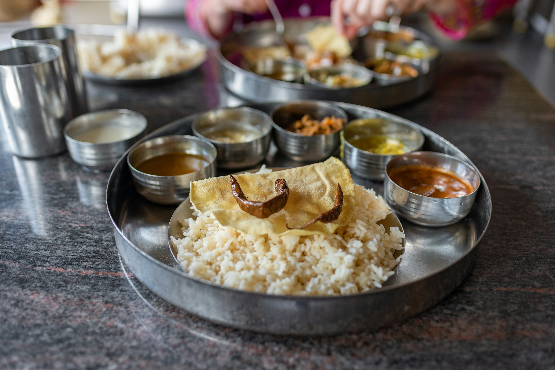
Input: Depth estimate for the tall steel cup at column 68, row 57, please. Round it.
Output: 0.63 m
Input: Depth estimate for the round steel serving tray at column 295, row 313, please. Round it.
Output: 0.40 m
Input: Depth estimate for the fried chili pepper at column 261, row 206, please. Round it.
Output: 0.46 m
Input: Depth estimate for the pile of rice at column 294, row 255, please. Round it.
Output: 0.45 m
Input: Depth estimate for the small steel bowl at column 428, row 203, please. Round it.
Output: 0.50 m
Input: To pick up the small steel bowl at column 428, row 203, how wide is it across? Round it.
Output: 0.08 m
